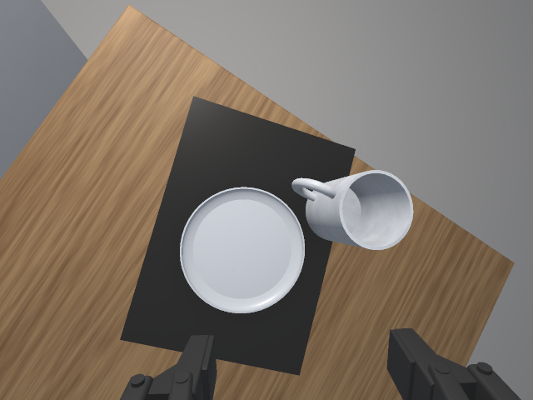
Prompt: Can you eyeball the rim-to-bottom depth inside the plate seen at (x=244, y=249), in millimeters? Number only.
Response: 9

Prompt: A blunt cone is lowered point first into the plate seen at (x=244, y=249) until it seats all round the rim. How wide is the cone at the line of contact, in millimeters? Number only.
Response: 142

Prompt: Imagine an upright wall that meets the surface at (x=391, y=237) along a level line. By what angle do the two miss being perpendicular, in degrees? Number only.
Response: 89

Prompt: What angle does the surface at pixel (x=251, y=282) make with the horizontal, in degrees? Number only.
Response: 0

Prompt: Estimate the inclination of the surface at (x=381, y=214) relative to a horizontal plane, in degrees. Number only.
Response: 90

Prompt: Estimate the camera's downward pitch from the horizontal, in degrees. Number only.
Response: 80

